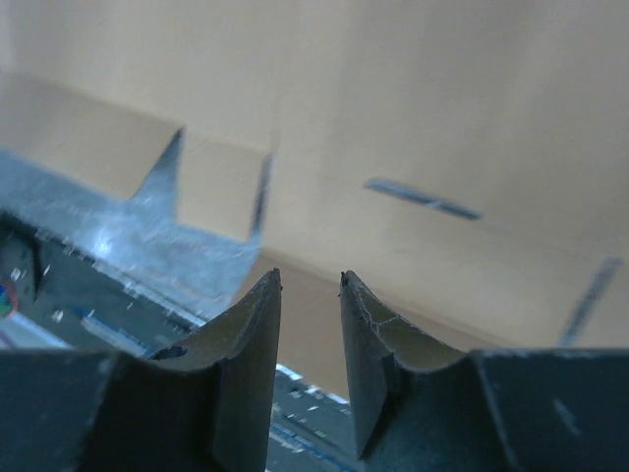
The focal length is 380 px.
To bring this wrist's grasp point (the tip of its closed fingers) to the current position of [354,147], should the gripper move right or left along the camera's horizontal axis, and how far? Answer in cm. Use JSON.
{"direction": "right", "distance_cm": 2.3}

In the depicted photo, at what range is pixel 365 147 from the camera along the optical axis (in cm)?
20.3

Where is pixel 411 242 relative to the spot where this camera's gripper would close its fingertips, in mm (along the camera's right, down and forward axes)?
(55, -14, 62)

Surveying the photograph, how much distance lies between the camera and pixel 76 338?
1.210 ft

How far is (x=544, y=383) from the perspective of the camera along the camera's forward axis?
33mm

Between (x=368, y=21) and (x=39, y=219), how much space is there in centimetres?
32.0

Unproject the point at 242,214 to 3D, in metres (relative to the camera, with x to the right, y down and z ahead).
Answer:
(-0.046, -0.014, 0.247)

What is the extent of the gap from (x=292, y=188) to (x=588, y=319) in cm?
17.0

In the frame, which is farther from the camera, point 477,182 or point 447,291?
point 447,291

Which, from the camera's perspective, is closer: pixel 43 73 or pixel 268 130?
pixel 268 130

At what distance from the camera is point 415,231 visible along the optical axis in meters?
0.208

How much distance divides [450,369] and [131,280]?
0.320 m

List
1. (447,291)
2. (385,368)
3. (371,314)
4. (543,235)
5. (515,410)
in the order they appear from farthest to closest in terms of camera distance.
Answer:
(447,291), (543,235), (371,314), (385,368), (515,410)

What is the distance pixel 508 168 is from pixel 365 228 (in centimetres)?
7.9

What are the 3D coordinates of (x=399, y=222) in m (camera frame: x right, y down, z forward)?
(0.047, -0.008, 0.210)

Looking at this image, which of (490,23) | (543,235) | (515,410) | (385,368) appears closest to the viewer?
(515,410)

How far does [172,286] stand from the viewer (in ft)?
0.976

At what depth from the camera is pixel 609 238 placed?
6.88 inches

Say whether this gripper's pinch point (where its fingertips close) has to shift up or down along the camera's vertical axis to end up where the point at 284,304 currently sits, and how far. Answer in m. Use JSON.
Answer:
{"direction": "down", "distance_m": 0.029}

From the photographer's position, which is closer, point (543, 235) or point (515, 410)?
point (515, 410)

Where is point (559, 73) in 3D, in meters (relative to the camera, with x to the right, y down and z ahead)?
(0.104, -0.070, 0.161)

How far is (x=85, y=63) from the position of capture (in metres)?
0.256

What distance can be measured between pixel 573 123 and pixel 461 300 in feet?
0.332

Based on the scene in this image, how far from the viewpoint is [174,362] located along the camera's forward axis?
65 mm

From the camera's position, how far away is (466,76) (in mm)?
174

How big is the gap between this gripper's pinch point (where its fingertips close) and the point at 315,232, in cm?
8.5
